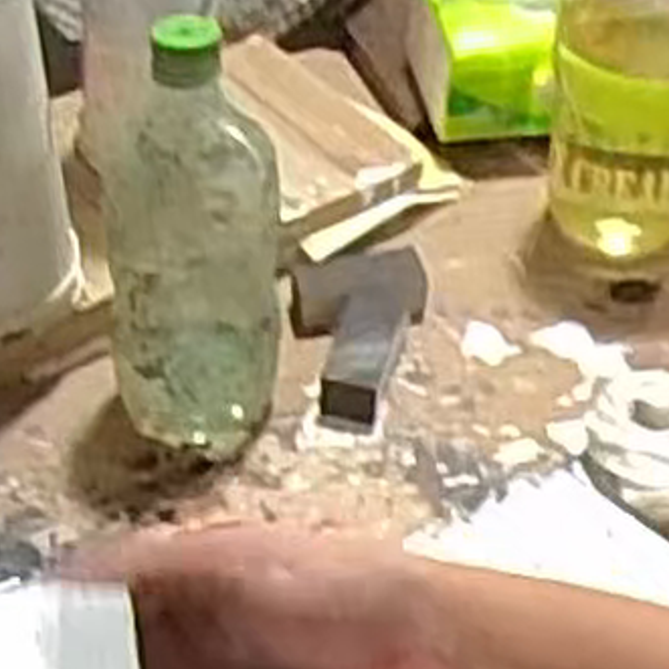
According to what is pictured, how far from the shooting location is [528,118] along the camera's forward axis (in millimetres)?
904

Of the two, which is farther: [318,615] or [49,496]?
[49,496]

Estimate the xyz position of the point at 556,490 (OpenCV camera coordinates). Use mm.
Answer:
(102, 71, 730)

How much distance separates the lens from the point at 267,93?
0.893m

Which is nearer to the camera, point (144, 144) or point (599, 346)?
point (144, 144)

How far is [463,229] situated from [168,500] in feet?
0.816

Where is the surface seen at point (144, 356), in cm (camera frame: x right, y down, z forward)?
(-8.6, 1.0, 71.7)

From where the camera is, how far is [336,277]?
81.4 centimetres

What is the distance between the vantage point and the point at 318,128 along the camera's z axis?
0.886 metres

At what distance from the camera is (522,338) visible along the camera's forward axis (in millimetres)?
810

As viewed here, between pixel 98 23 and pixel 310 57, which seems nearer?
pixel 98 23

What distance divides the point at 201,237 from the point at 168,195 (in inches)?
0.99

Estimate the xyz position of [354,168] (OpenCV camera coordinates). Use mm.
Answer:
(10, -88, 869)

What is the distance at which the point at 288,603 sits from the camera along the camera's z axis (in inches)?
16.00

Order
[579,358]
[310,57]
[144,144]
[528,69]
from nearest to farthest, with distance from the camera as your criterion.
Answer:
[144,144] < [579,358] < [528,69] < [310,57]

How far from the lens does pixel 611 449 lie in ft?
2.367

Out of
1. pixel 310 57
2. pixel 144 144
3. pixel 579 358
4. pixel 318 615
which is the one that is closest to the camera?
pixel 318 615

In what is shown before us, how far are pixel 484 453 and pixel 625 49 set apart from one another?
0.790ft

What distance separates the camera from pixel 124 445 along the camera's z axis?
0.748 metres

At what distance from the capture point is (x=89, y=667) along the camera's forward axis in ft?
1.269

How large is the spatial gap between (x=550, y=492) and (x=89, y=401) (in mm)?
226

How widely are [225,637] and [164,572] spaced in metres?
0.024

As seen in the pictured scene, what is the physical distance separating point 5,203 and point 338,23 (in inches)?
13.40
